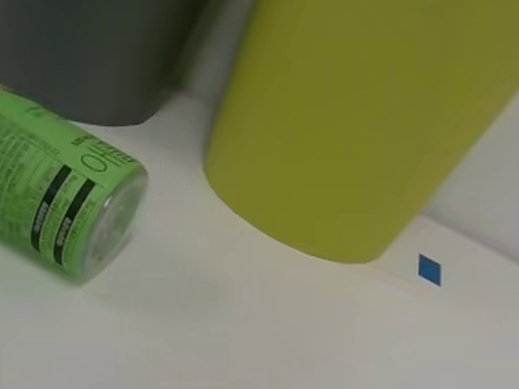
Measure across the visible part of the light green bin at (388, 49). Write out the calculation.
Physical span ≈ 16.7 cm
Opposite edges: (251, 12), (510, 98)
Apparent span = √((510 − 251)² + (98 − 12)²) = 273 px
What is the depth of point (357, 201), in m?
0.405
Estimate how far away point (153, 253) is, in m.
0.364
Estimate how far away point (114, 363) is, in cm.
28.4
